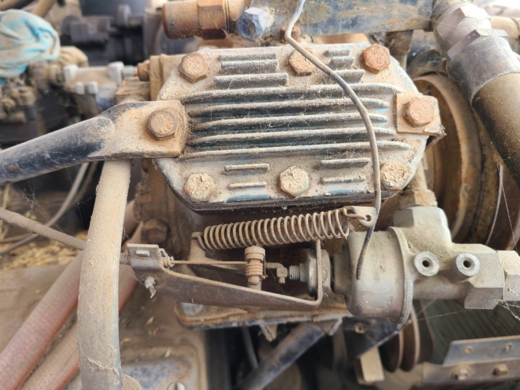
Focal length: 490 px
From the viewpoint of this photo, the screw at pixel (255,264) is 11.6 inches away.
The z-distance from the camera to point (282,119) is 12.2 inches.
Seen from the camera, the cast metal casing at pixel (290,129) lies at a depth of 12.4 inches.
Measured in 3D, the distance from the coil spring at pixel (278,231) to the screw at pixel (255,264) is 1.0 inches.
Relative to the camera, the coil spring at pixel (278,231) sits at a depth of 11.7 inches.
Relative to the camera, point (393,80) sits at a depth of 12.9 inches.
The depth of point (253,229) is 11.9 inches.
